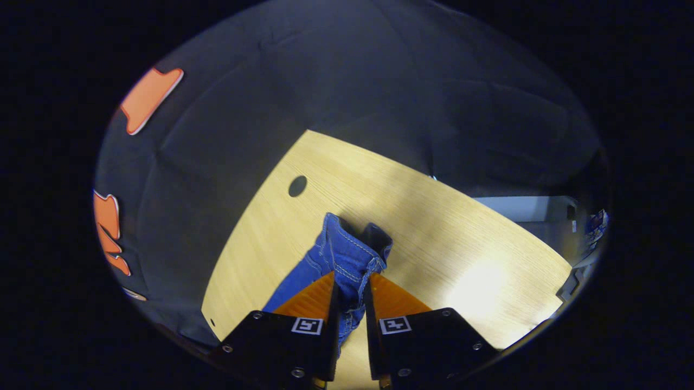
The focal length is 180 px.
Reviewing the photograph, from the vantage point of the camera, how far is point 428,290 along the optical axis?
0.163 metres

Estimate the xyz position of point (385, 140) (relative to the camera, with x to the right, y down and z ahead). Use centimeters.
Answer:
(12.1, -22.1, 52.9)

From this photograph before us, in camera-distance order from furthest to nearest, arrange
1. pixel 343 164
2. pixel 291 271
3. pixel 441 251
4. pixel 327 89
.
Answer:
pixel 327 89, pixel 343 164, pixel 291 271, pixel 441 251

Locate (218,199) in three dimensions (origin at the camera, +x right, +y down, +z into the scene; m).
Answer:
(-0.313, -0.001, 0.335)

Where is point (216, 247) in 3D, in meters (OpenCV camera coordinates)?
(-0.395, 0.162, 0.389)

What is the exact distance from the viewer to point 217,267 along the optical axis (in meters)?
0.400

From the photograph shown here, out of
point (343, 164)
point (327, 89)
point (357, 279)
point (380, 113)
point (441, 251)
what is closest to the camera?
point (357, 279)

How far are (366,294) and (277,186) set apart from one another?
0.347m

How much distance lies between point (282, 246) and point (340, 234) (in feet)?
0.616

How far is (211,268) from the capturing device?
1.311ft

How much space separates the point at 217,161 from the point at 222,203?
0.125 meters

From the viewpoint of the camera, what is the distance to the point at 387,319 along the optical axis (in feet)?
0.213

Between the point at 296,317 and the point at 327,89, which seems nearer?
the point at 296,317

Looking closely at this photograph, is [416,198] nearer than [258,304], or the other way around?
[416,198]

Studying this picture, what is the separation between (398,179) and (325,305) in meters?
0.209

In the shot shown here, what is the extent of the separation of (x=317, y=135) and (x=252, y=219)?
11.28 inches

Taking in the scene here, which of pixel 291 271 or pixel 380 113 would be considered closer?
pixel 291 271

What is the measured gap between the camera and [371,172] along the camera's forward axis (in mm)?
274

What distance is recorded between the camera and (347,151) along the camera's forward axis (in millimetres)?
319

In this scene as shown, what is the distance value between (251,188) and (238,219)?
114mm

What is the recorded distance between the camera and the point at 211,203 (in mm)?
322

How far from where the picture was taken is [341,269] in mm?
136

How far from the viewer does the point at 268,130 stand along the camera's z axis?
340 millimetres
